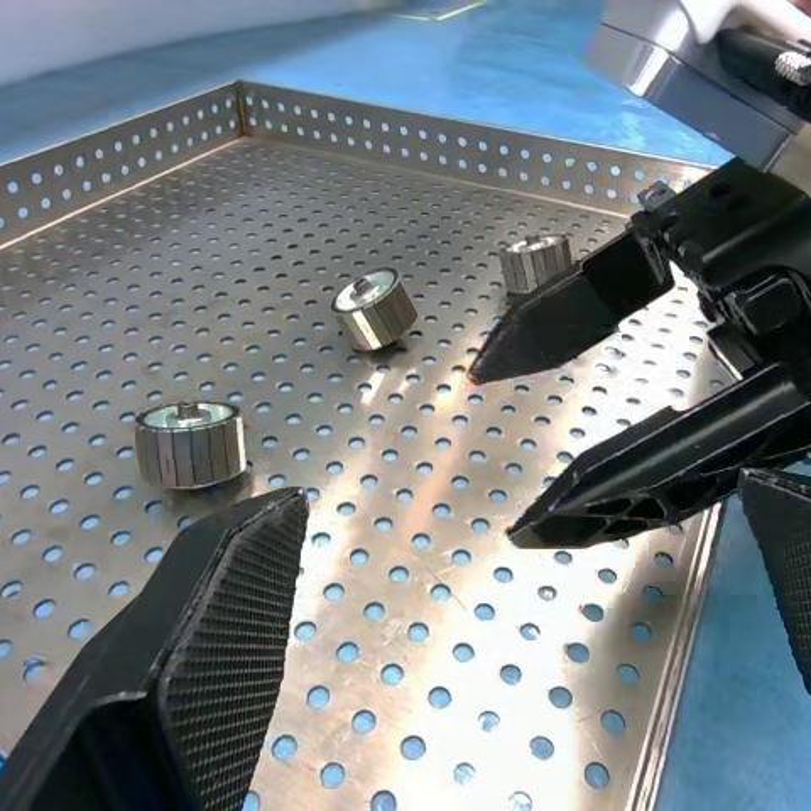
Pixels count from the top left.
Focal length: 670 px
Edge to edge, how wide is the rollers at pixel [191, 446]?
A) 5.6 cm
B) 3.6 cm
=> B
Distance of the rollers at pixel [191, 446] from the lens?
A) 22.4 cm
B) 10.7 cm
C) 15.5 cm
=> A
